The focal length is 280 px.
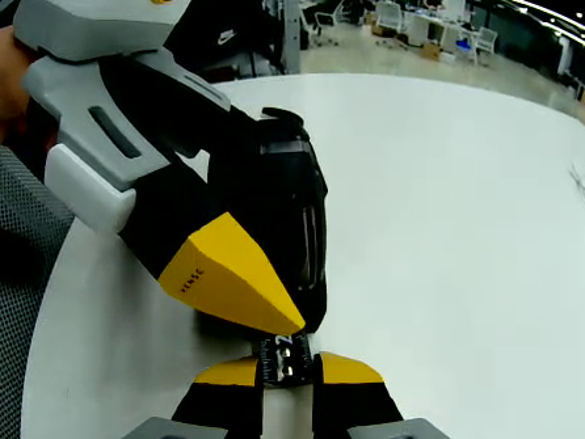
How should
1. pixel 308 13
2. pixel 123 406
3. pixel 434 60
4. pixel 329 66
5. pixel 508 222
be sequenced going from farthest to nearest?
pixel 308 13
pixel 434 60
pixel 329 66
pixel 508 222
pixel 123 406

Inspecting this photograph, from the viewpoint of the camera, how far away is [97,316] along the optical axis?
13.8 centimetres

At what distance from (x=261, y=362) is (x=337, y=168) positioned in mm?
167

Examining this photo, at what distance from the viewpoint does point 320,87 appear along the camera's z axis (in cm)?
36.7

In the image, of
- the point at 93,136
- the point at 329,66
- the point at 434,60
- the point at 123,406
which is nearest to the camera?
the point at 93,136

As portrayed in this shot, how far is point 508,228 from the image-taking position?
170 mm

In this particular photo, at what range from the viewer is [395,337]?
129mm

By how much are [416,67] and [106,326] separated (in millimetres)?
3507

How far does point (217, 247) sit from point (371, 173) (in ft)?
0.556

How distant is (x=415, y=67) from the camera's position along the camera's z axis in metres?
2.650

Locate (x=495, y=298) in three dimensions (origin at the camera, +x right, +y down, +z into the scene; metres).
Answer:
(0.127, 0.049, 0.135)

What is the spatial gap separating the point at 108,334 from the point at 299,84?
389 millimetres

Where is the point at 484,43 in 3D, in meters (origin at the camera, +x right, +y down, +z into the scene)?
(3.160, -2.877, 3.047)

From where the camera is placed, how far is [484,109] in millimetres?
322

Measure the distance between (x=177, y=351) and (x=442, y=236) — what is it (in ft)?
0.585

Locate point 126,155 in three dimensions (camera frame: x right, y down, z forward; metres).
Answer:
(-0.055, -0.021, 0.079)

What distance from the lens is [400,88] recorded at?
362 millimetres

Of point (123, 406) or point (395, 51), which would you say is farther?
point (395, 51)

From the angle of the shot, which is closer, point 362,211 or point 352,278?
point 352,278

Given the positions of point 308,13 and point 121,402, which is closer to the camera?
point 121,402

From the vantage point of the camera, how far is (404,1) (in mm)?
3583

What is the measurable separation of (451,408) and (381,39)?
4.574m

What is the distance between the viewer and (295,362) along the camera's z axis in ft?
0.352
